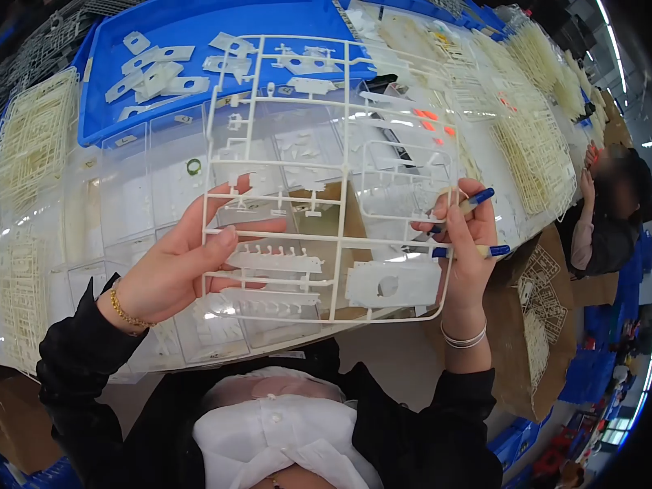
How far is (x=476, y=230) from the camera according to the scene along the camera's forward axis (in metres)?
0.225

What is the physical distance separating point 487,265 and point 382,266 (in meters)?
0.113

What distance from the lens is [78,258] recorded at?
26.2 centimetres

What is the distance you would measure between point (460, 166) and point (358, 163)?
24.8 cm

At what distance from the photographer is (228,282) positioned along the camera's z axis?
0.221 meters

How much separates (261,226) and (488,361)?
38.4 centimetres

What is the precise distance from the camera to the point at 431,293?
0.754ft

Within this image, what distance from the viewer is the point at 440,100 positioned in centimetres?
49.2

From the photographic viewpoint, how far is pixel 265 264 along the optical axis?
202mm

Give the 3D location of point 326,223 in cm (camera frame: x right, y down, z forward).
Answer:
(0.0, -3.2, 37.4)

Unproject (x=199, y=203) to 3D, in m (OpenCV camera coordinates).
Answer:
(-0.106, -0.034, 0.190)

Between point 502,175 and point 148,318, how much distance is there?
745mm

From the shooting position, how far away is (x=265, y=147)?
38.3 centimetres

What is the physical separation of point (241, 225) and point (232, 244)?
0.044m

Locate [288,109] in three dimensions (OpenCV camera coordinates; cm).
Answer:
(-6.1, -23.9, 39.6)

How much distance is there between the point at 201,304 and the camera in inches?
12.63

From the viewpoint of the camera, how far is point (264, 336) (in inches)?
13.47
